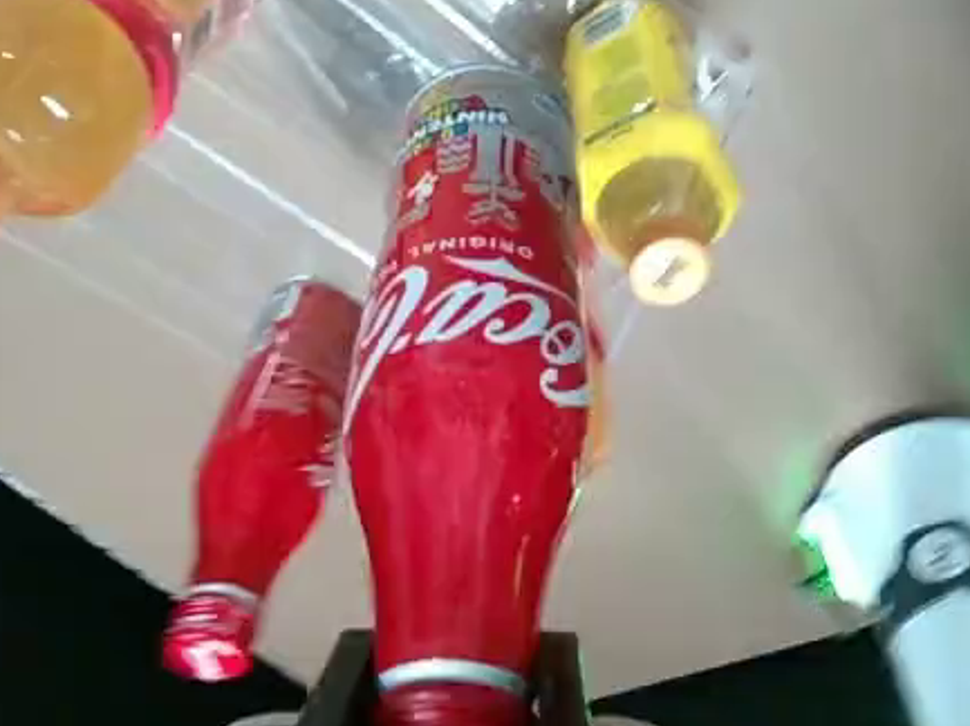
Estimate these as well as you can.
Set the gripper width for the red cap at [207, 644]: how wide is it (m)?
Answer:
0.028
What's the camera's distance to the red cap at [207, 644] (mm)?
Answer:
282
